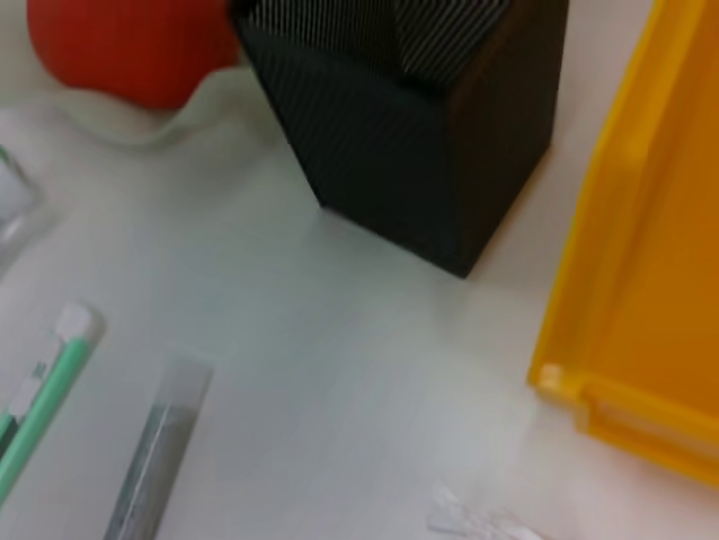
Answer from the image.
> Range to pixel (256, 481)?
25.0 centimeters
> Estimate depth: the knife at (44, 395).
27.3 centimeters
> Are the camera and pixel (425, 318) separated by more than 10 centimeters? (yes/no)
yes
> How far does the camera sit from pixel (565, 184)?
27.7 centimeters
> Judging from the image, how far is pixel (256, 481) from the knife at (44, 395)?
9.4 centimeters
